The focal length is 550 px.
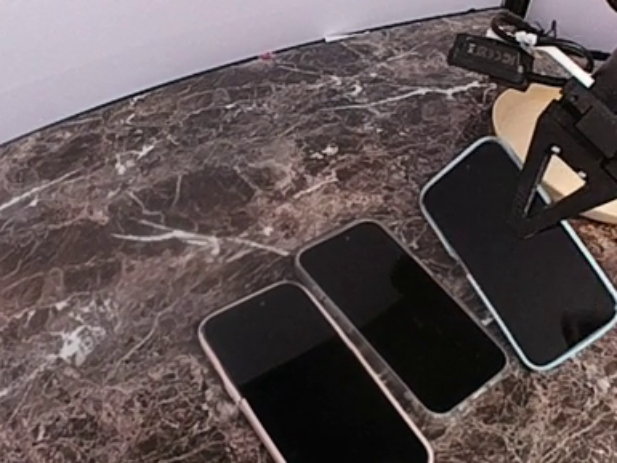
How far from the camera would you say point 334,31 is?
0.647 m

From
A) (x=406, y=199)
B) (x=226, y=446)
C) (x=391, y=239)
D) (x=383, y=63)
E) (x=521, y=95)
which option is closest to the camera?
(x=226, y=446)

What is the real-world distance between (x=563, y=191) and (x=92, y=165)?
406 mm

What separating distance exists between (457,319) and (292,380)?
0.117m

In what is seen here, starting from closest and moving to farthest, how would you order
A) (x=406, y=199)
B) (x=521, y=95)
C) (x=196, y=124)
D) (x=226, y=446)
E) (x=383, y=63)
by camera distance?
(x=226, y=446) → (x=406, y=199) → (x=196, y=124) → (x=521, y=95) → (x=383, y=63)

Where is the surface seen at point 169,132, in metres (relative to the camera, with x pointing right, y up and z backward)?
(-0.123, 0.089, -0.474)

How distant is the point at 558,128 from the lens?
0.958 ft

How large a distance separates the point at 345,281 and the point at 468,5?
1.929 ft

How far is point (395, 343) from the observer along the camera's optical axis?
1.080 ft

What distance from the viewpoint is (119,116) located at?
19.31 inches

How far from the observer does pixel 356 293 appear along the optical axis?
0.354 m

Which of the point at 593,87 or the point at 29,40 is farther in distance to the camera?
the point at 29,40

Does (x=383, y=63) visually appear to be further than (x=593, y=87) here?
Yes

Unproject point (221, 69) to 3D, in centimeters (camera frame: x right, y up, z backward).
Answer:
(-9.0, 16.9, -55.2)

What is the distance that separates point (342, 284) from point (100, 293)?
6.40 inches

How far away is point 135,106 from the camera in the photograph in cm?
50.2

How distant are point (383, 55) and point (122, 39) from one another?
0.284 meters

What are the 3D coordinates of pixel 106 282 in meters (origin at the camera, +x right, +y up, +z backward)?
(-0.138, -0.033, -0.358)

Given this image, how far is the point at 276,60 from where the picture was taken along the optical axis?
0.573 meters

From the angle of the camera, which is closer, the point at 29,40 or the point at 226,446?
the point at 226,446

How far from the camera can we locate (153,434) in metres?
0.287

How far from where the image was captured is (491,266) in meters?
0.348

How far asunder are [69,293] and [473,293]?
0.916 feet
